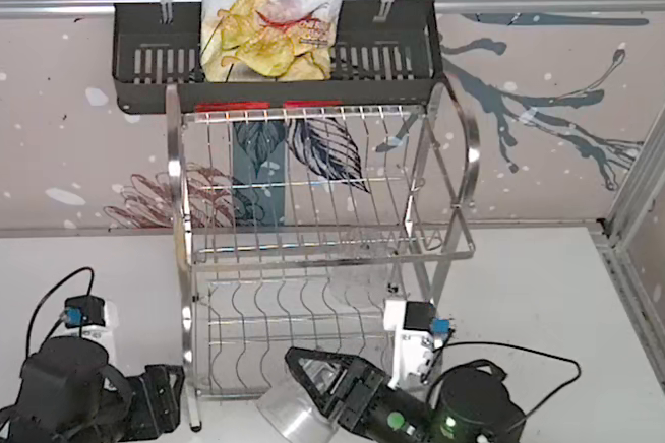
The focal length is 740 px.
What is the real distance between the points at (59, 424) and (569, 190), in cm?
97.9
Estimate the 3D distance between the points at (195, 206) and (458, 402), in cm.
72.7
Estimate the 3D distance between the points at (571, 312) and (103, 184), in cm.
76.5
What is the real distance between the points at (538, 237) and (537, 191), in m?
0.076
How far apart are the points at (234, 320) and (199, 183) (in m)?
0.288
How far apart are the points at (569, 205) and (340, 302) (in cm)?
47.8
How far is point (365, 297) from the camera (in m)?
1.080
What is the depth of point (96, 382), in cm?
60.3
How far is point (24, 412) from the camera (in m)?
0.592
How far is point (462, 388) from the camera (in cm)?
62.6
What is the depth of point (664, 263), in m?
1.154
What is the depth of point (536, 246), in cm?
122.1
